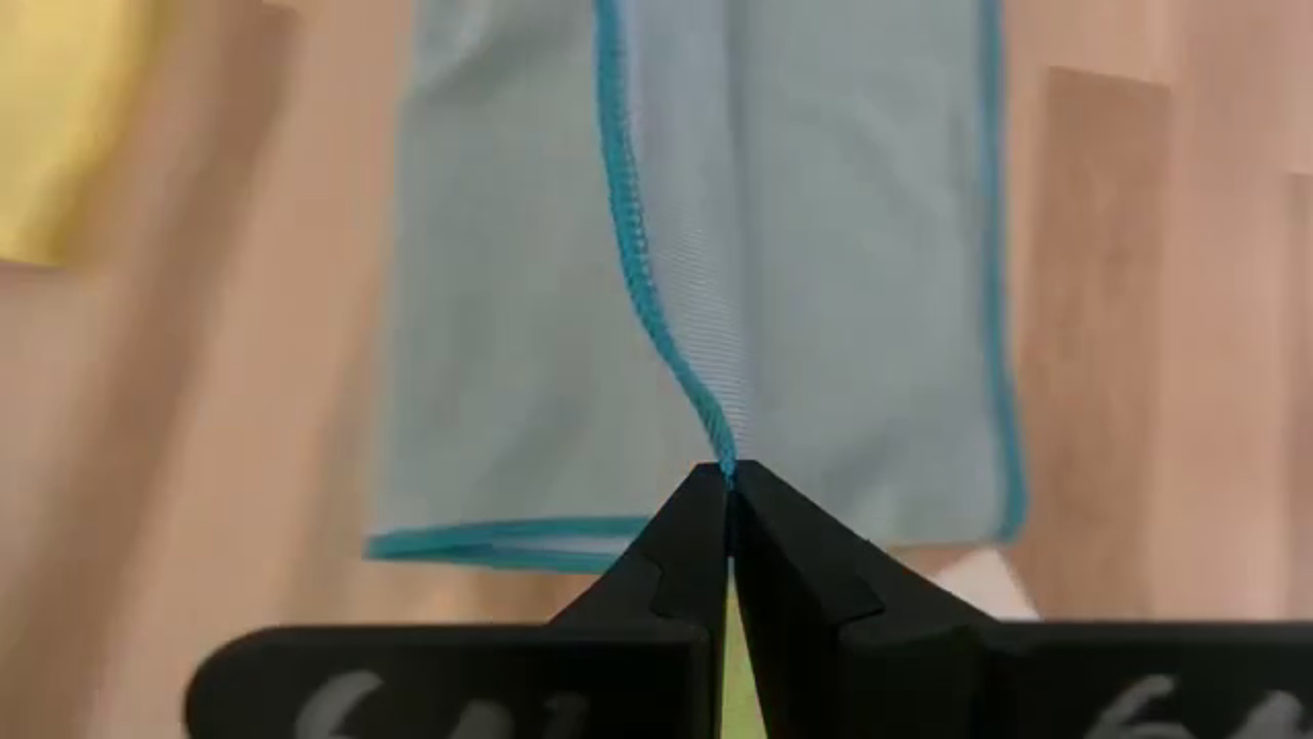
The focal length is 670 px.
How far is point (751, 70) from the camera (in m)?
0.237
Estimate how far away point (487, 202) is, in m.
0.224
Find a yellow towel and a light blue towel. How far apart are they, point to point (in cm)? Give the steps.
Yellow towel: at (74, 42), depth ≈ 22.6 cm
Light blue towel: at (700, 269), depth ≈ 22.0 cm
Gap across the image ≈ 22.9 cm
Depth gap = 22.6 − 22.0 = 0.6 cm
Straight-line distance = √(gap across the image² + depth gap²) = √(22.9² + 0.6²) = 22.9 cm
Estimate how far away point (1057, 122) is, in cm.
23.7
